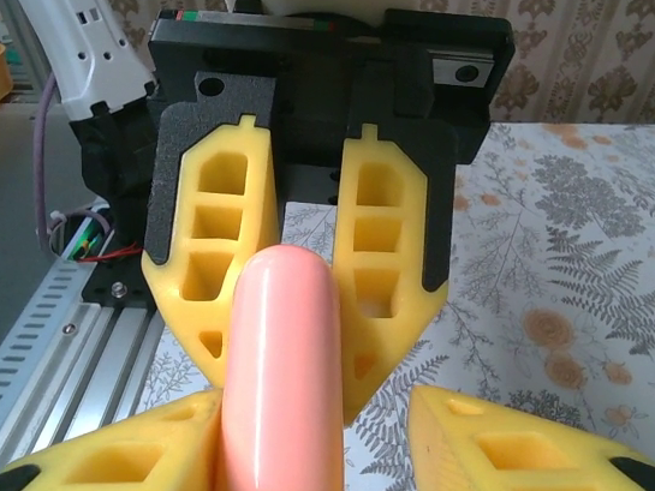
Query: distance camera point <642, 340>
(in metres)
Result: Depth: 0.386 m.
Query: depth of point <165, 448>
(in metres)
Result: Looks like 0.070 m.
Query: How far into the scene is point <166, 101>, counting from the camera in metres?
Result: I'd estimate 0.128 m.
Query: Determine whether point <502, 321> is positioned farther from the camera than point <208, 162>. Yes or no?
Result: yes
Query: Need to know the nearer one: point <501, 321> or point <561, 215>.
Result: That's point <501, 321>.
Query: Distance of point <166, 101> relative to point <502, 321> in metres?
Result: I get 0.349 m.
